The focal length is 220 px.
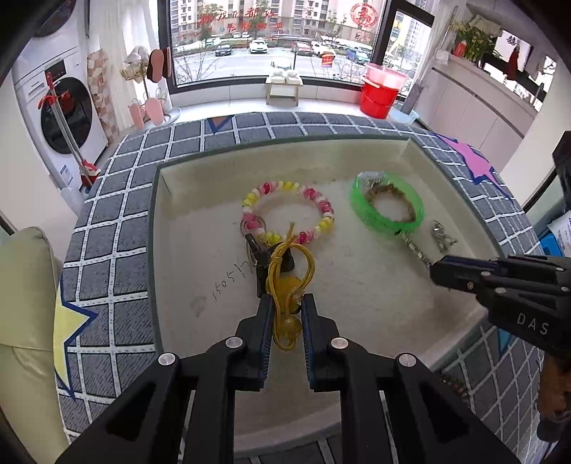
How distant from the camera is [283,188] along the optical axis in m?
0.181

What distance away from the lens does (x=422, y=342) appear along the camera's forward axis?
0.129 m

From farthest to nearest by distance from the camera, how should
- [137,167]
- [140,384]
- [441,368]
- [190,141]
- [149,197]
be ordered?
[190,141] → [137,167] → [149,197] → [441,368] → [140,384]

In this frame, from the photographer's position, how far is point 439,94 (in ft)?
4.003

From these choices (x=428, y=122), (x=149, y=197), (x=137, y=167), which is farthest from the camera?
(x=428, y=122)

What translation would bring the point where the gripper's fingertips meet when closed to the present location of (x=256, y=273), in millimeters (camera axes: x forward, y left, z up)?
(8, 20, 16)

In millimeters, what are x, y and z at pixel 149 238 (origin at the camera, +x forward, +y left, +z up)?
(122, 89, 3)

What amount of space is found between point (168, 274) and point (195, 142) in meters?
0.177

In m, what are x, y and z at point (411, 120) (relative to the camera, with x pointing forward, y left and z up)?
(1.528, -1.117, 1.121)

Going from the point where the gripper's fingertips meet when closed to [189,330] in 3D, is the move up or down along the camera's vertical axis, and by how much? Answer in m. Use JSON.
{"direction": "down", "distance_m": 0.020}

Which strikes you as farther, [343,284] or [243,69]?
[243,69]

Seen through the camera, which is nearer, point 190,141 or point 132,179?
point 132,179

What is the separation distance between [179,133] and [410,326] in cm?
33.0

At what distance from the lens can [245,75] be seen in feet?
4.603

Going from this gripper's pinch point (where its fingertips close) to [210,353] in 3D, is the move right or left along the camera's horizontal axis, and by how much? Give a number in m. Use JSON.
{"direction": "left", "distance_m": 0.028}

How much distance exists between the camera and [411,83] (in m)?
1.407

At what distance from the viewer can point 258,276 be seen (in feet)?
0.449

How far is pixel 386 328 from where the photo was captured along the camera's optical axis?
13.4 cm

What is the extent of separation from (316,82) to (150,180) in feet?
6.087

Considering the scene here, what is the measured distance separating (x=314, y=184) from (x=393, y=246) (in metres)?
0.090

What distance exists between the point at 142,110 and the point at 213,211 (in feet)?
5.240

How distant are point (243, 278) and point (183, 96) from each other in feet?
6.281

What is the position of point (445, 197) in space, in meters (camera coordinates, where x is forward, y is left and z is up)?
(0.205, -0.184, 0.054)

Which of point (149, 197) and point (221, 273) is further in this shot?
point (149, 197)

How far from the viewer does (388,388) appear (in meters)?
0.061

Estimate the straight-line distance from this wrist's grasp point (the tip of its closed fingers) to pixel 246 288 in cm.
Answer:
3.0

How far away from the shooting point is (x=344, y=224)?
0.579 ft
